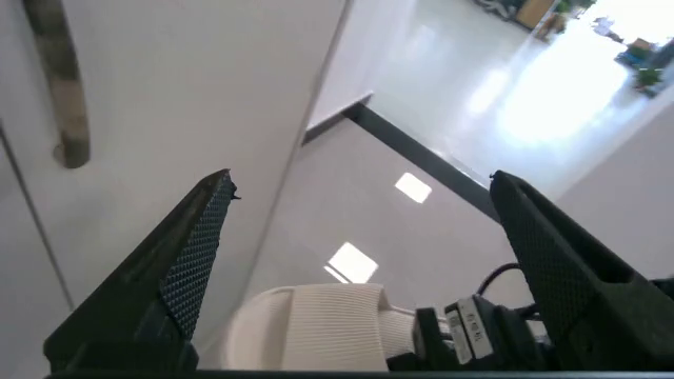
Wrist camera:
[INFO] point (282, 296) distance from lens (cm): 30.6
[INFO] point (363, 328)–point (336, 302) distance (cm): 3.2
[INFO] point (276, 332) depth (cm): 28.5
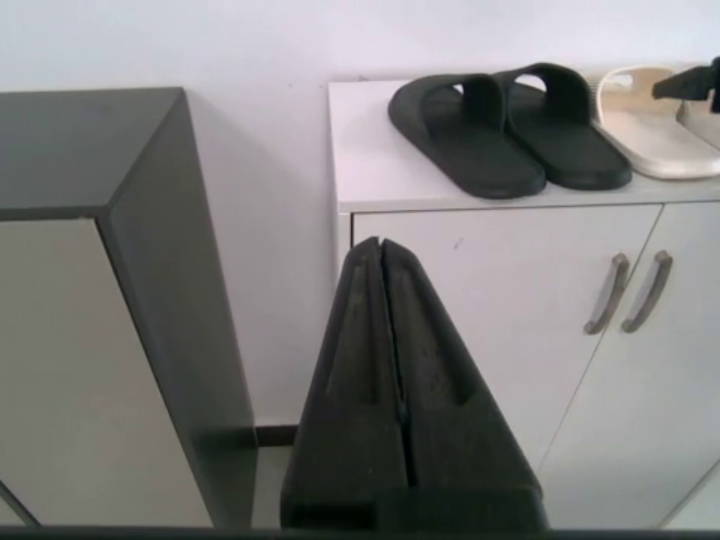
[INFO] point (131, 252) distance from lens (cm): 41.2
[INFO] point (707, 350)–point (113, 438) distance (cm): 65.1
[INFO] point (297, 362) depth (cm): 88.8
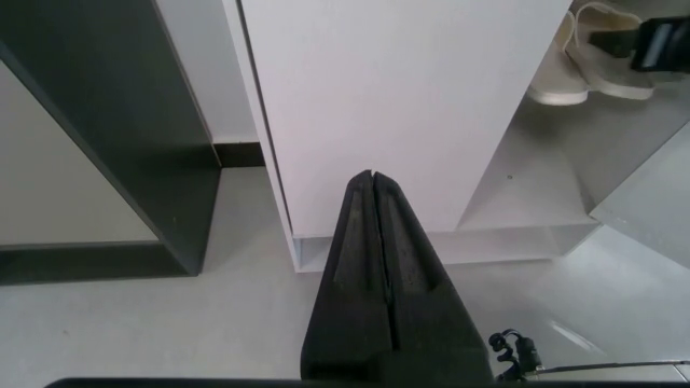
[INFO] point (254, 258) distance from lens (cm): 67.6
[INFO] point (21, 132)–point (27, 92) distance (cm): 6.2
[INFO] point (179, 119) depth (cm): 59.5
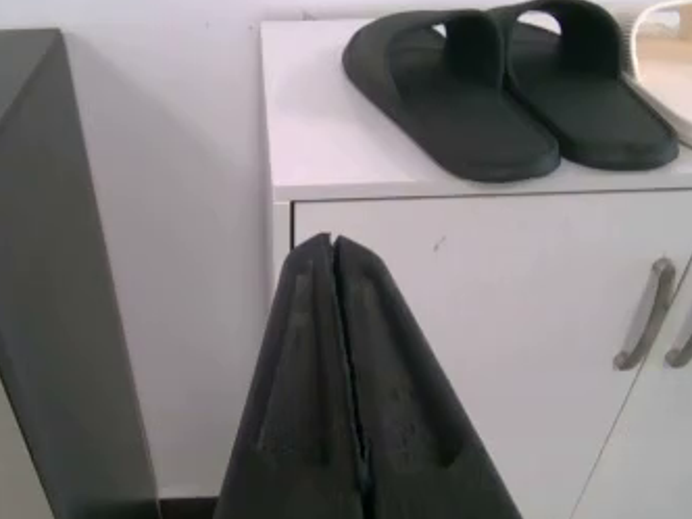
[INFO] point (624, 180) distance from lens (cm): 40.4
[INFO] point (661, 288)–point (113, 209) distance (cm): 50.8
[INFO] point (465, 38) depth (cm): 45.7
